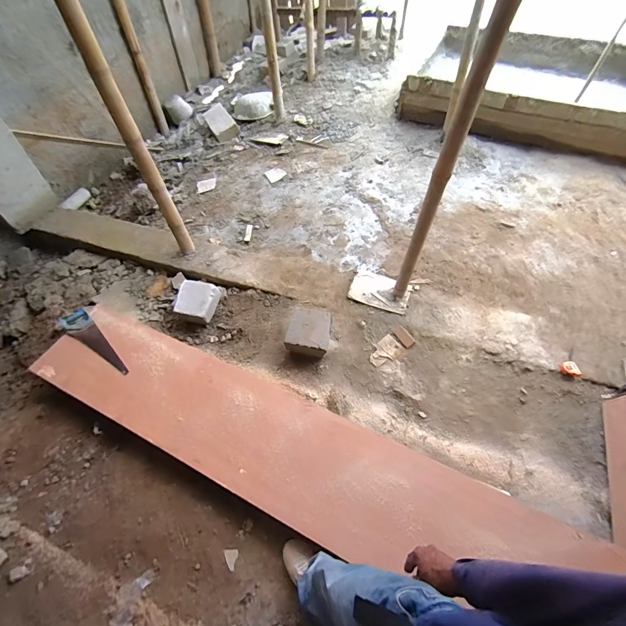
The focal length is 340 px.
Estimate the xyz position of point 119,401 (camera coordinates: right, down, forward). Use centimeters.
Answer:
(-80.7, 37.0, 143.3)

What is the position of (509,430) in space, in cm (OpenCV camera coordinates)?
(79.1, 47.4, 138.3)

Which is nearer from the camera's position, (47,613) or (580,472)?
(47,613)

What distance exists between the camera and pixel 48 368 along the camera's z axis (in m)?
1.534

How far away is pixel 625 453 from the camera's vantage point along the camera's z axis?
50.04 inches

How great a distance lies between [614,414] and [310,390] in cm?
123.8

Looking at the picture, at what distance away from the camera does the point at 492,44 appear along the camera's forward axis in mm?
873

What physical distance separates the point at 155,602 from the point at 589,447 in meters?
1.671

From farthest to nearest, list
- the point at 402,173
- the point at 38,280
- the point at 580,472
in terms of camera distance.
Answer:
the point at 402,173
the point at 38,280
the point at 580,472

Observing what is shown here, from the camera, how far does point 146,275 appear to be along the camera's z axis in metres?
1.996

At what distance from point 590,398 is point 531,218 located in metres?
1.110

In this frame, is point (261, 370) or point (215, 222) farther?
point (215, 222)

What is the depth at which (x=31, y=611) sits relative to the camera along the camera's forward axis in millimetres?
1077

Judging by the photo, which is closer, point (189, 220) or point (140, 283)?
point (140, 283)

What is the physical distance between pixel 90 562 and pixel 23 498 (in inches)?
15.37

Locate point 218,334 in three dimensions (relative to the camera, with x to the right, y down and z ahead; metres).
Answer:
(-0.479, 0.112, 1.747)

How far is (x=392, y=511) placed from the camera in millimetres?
1145

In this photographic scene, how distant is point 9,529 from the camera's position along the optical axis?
1.219m

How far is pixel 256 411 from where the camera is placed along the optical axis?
1.375m

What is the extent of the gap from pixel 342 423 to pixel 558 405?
36.91 inches

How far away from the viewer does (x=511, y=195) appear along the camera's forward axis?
2.170 meters

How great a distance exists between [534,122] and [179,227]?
233.9cm

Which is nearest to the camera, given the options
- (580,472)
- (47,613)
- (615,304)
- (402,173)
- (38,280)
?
(47,613)
